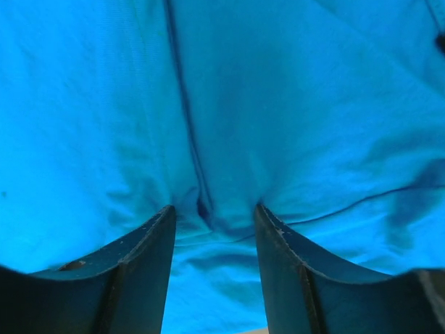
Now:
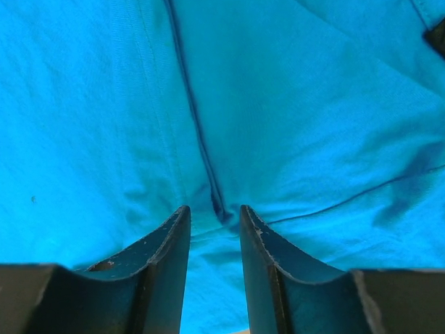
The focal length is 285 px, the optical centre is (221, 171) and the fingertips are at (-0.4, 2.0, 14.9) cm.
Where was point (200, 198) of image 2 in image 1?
[189, 200]
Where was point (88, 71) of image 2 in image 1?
[69, 58]
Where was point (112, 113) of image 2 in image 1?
[95, 106]
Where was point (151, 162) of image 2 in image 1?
[137, 161]
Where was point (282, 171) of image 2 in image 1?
[281, 176]
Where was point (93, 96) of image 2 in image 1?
[75, 86]
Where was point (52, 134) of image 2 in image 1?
[28, 126]
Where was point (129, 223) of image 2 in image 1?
[111, 225]
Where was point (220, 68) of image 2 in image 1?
[218, 62]
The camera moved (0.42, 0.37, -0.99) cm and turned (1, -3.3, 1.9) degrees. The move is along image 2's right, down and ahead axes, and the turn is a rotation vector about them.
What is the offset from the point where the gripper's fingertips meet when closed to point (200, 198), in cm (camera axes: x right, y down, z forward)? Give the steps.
Match in image 1: (189, 200)
Lens distortion: small
Without the rotation = (189, 200) rotated by (-1, 3.3, -1.9) degrees = (207, 206)
Shift in y = 206 - 198 = 8 px, too small to triangulate
Depth ~ 16.4 cm
Right of the camera = (x - centre x) * depth / focal length = (200 - 221) * 16.4 / 285 = -1.2 cm
Down from the camera = (y - centre y) * depth / focal length = (198 - 171) * 16.4 / 285 = 1.6 cm
Offset = (right, down, depth) - fingertips = (-1.2, 1.6, 16.4) - (-0.4, 2.0, 14.9) = (-0.8, -0.4, 1.5) cm
Between the fingers? maybe
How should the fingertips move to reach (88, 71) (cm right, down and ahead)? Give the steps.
Match in image 1: (69, 58)
Lens distortion: small
Without the rotation = (69, 58) rotated by (-1, 3.3, -1.9) degrees = (87, 71)
Shift in x = 87 - 88 = -1 px, too small to triangulate
Depth ~ 14.9 cm
Right of the camera ~ -7.1 cm
Down from the camera ~ -5.3 cm
Offset = (right, down, depth) - fingertips = (-7.1, -5.3, 14.9) - (-0.4, 2.0, 14.9) = (-6.7, -7.3, 0.0) cm
Between the fingers? no
